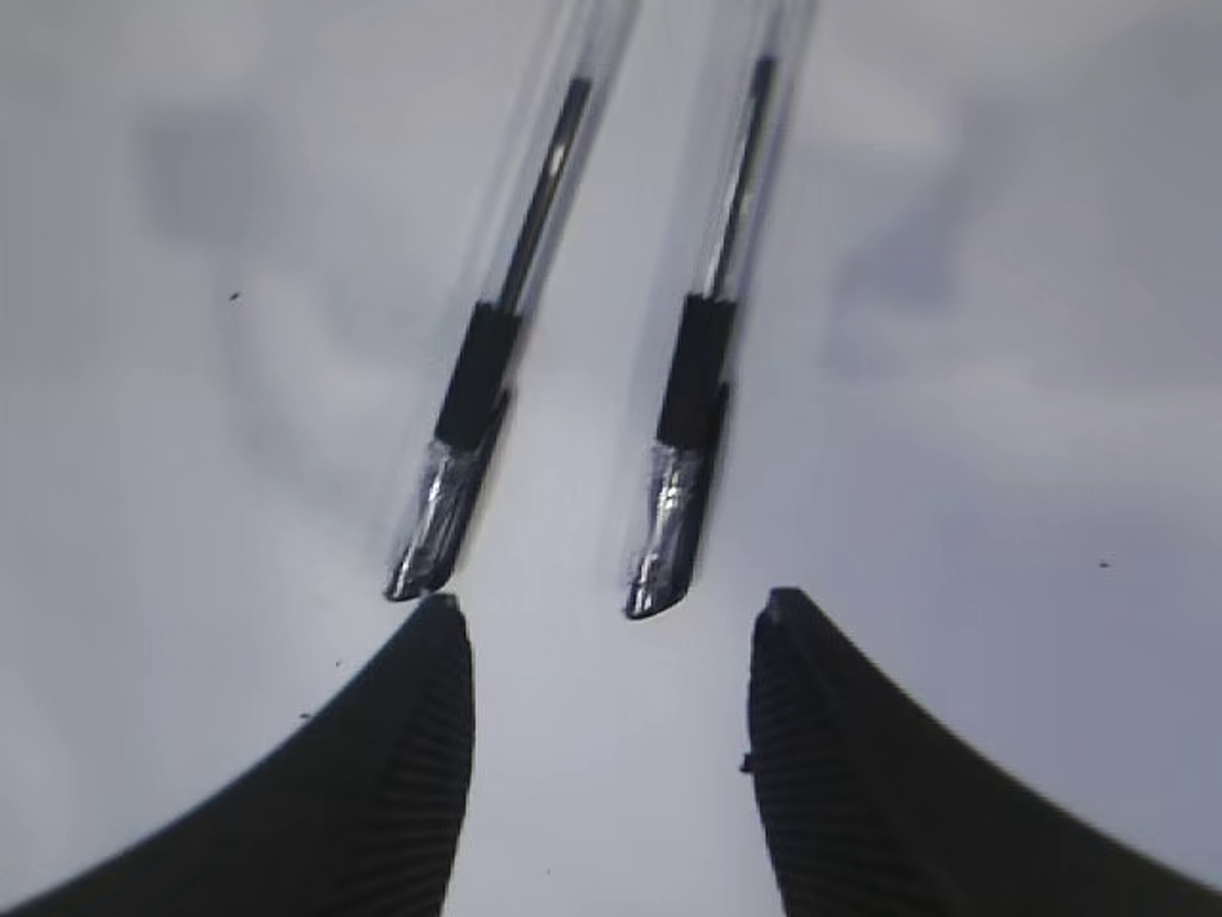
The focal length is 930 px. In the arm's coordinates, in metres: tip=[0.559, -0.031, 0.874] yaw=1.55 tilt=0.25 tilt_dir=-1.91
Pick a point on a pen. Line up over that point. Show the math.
Pen: pixel (684, 440)
Spot straight below the gripper: (682, 430)
Error right in the image ≈ 0.001 m
Error up in the image ≈ -0.002 m
Image right, in the arm's axes = (cos(yaw), sin(yaw)) = (cos(1.55), sin(1.55)) = (0.021, 1.000)
Image up, in the arm's axes = (-sin(yaw), cos(yaw)) = (-1.000, 0.021)
Move = error right · image right + error up · image up = 0.001 · (0.021, 1.000) + (-0.002) · (-1.000, 0.021) = (0.002, 0.001) m
New position = tip + move = (0.559, -0.031) + (0.002, 0.001) = (0.561, -0.030) m
Length of the move = √(0.002² + 0.001²) = 0.002 m
Lined up already (within 0.02 m)? 0.002 < 0.02, so yes
